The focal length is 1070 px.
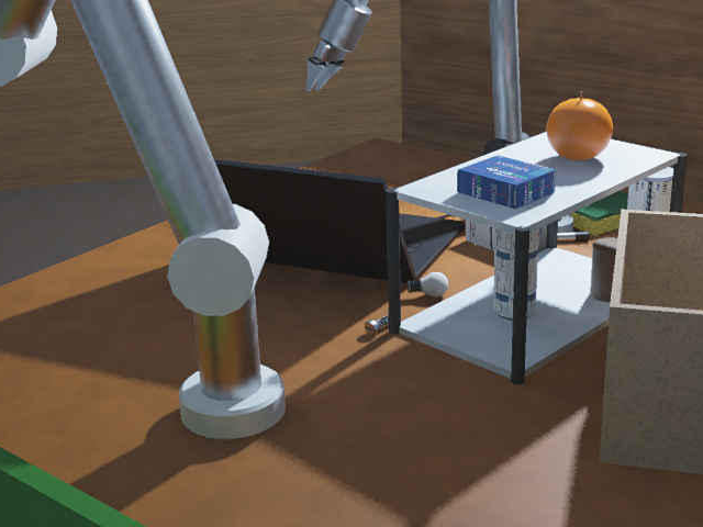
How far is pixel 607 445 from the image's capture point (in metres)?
1.040

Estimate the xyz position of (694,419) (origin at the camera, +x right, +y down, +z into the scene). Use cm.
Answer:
(32.4, 14.8, 100.5)

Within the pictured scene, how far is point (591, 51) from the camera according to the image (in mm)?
1852

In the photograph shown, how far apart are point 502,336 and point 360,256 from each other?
25.1 centimetres

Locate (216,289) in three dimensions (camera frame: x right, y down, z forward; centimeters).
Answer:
(-13.1, 2.5, 105.0)

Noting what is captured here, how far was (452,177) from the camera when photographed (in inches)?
50.70

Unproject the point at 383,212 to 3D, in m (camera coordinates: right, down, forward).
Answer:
(0.041, -0.064, 1.340)

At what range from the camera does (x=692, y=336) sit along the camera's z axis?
0.973 m

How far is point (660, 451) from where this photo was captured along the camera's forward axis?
102.8 centimetres

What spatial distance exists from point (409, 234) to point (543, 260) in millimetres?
211

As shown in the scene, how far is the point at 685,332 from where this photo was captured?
0.973 m

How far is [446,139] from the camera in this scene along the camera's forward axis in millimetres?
2113

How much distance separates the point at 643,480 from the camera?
40.15 inches

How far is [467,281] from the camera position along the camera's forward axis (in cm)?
145.4

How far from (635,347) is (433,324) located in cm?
36.5

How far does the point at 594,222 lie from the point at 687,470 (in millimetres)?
610
